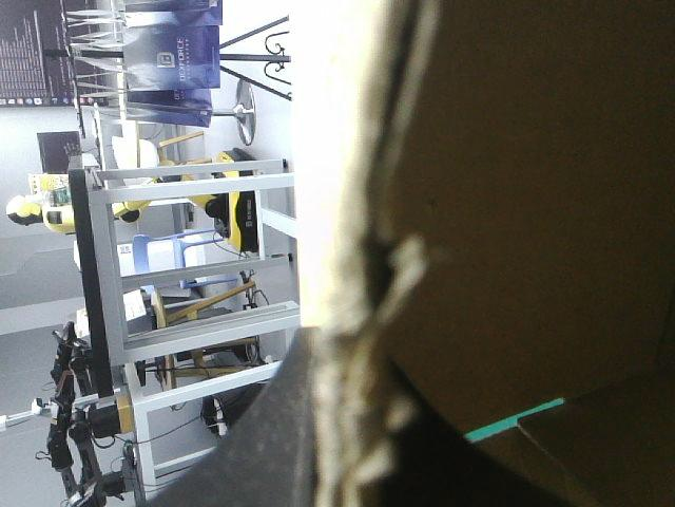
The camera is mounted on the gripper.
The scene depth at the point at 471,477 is 63 mm.
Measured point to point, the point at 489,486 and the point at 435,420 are 18 mm apart.
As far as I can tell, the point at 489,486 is 60 mm from the camera.
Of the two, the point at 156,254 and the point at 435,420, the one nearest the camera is the point at 435,420.
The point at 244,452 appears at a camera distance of 71 mm.
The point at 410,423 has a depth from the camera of 77 mm.
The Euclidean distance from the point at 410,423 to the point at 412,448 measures 7 mm.
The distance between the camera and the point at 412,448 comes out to 70 mm.
